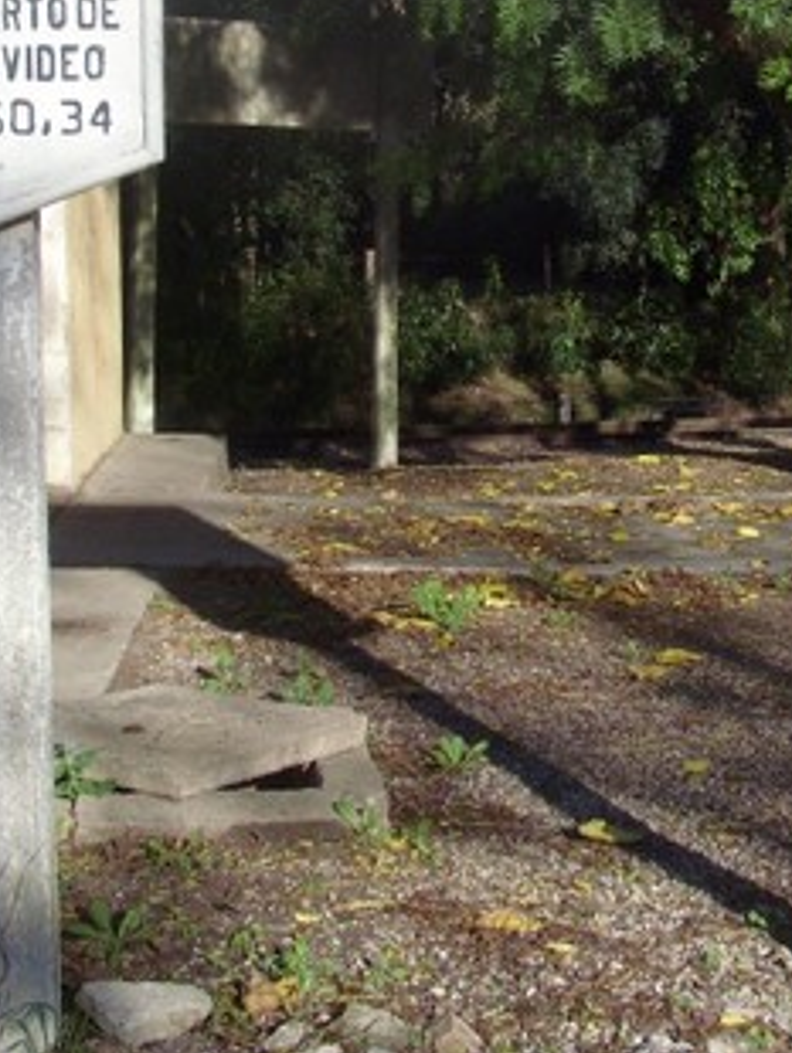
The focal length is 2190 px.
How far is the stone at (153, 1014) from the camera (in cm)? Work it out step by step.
Opposite edges: (77, 1004), (213, 1007)
Actual size ≈ 24.4 cm
Size in pixels = √((213 - 77)² + (1007 - 1004)²) = 136 px
Depth = focal length · actual size / size in pixels = 2190 · 24.4 / 136 = 392.9 cm
